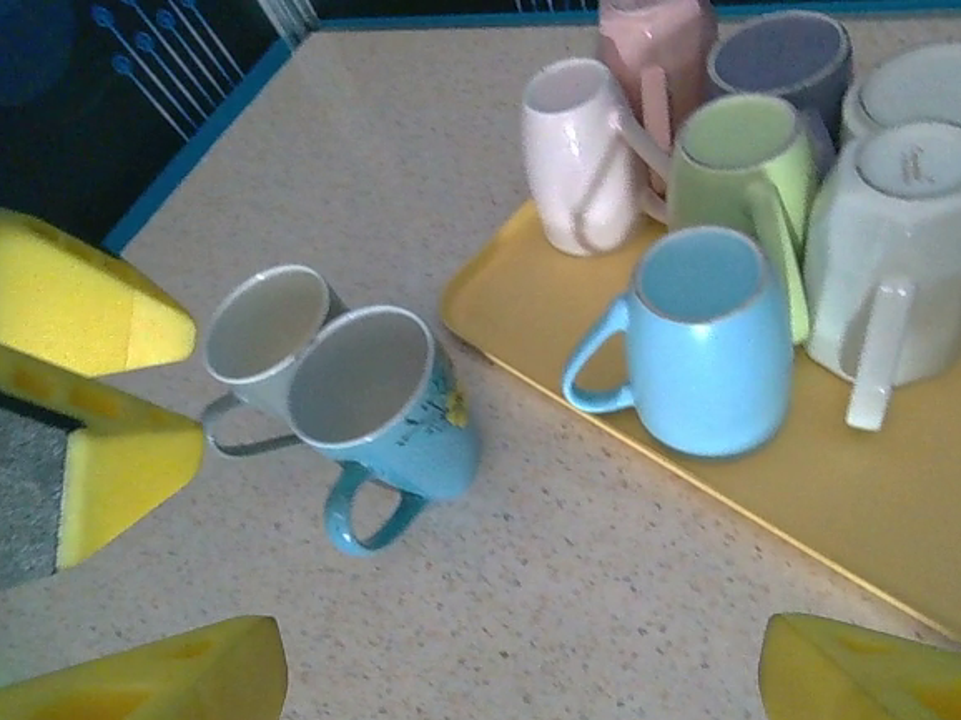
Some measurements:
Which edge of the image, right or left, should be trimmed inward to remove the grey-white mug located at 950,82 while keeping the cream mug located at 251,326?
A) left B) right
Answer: B) right
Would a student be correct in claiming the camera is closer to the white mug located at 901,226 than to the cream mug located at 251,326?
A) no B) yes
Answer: B) yes
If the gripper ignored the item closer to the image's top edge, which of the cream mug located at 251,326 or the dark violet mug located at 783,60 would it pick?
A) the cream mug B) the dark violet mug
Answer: A) the cream mug
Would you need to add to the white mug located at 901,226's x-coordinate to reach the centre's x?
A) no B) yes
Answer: A) no
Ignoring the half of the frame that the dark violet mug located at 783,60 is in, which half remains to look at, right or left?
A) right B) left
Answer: B) left
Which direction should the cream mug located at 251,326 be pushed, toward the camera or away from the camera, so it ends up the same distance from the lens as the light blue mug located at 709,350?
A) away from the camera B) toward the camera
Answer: B) toward the camera
